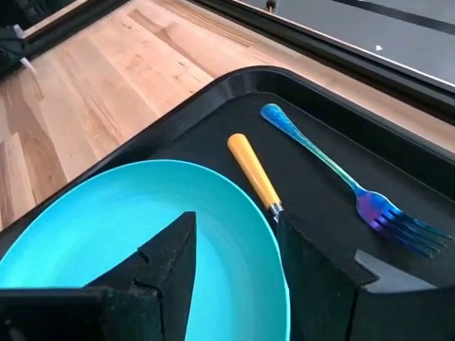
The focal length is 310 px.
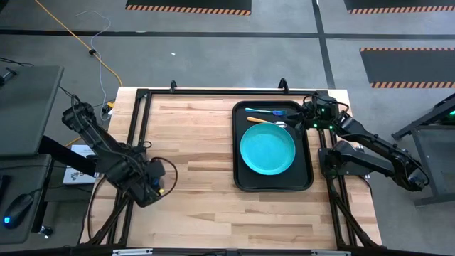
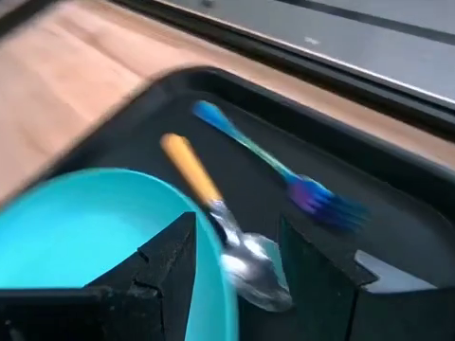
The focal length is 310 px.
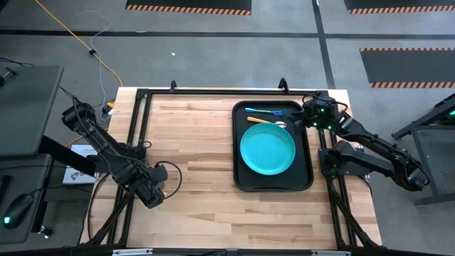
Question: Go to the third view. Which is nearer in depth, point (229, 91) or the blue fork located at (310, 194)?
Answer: The blue fork located at (310, 194)

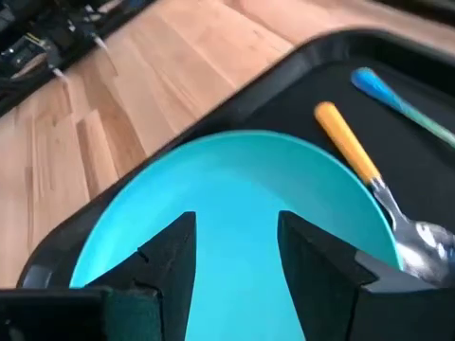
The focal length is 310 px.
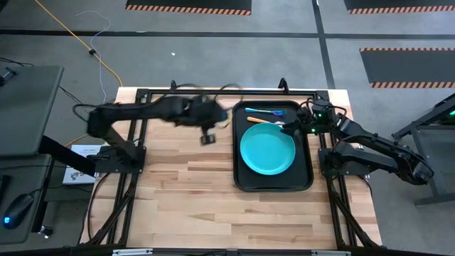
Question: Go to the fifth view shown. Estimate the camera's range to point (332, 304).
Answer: 6.9 centimetres

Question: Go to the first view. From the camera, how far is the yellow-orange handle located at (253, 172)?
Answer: 28.5 centimetres

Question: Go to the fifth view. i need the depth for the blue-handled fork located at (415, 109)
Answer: 26.1 centimetres

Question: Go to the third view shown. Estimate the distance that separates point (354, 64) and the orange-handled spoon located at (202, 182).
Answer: 20.4 centimetres

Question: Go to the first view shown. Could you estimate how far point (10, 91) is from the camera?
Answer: 54.2 centimetres

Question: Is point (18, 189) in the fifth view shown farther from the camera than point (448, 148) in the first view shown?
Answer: Yep

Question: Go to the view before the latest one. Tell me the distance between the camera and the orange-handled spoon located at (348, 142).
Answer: 26.4 centimetres

